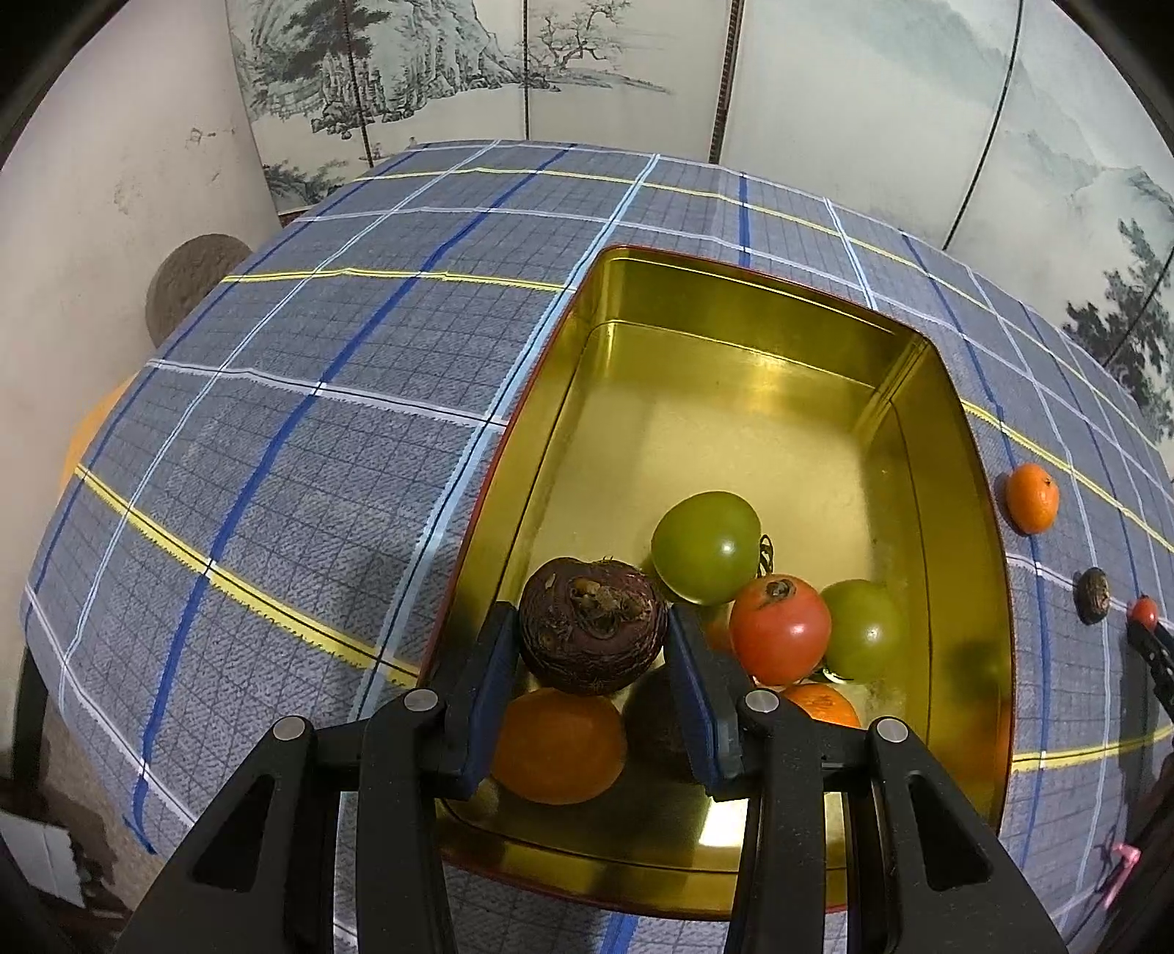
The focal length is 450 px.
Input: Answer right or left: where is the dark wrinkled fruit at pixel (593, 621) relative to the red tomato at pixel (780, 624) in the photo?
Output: left
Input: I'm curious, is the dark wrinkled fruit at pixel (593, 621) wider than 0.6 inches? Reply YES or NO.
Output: YES
